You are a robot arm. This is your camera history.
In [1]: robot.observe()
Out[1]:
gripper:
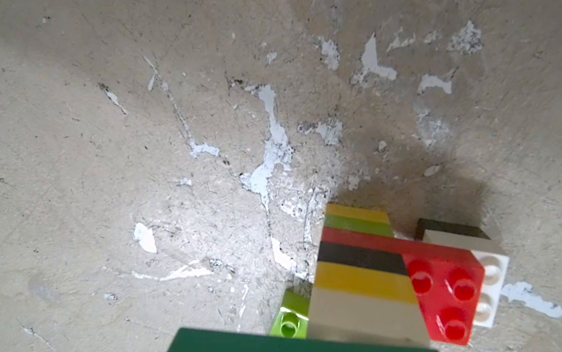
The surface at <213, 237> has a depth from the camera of 8.9 inches.
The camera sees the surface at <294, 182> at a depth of 8.4 inches.
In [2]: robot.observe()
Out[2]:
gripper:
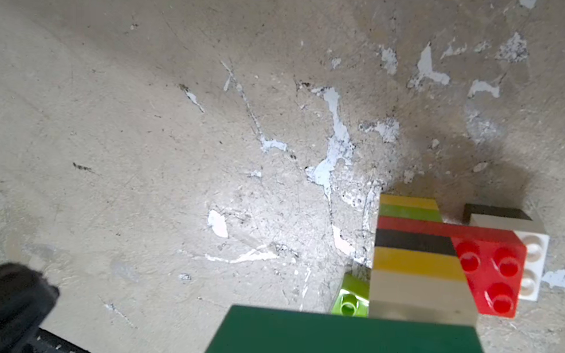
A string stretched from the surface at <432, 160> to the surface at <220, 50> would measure 5.2 inches.
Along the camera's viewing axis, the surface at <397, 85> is 8.0 inches out.
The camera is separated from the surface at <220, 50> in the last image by 8.9 inches.
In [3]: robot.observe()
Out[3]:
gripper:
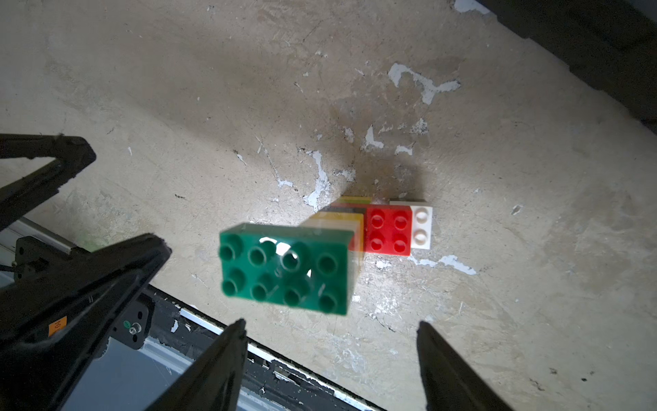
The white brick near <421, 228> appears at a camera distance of 7.2 inches.
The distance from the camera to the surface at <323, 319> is 10.3 inches.
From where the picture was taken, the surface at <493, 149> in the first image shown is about 7.8 inches away.
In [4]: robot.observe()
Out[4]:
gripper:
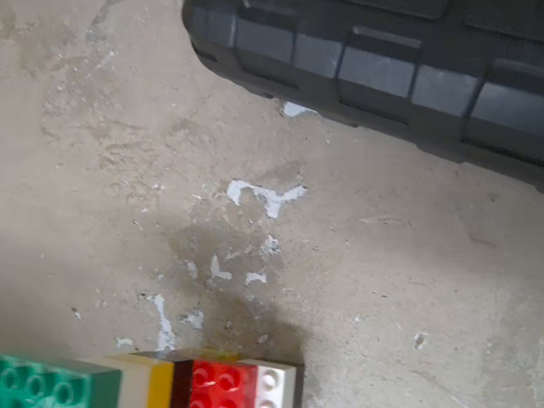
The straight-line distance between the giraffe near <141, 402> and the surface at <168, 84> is 9.7 inches.
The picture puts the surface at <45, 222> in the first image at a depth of 9.5 inches.
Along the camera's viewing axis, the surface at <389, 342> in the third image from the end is 3.4 inches out.
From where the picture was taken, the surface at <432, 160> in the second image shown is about 8.1 inches away.
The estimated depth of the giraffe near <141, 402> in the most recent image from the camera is 7.5 inches.
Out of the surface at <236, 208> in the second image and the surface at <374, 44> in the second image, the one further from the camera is the surface at <236, 208> in the second image.
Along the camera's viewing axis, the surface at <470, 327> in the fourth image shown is 9.3 inches out.
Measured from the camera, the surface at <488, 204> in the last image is 9.8 inches away.
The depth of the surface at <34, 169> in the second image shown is 10.8 inches.
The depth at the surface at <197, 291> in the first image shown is 9.2 inches.
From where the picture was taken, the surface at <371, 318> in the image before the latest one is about 9.9 inches away.
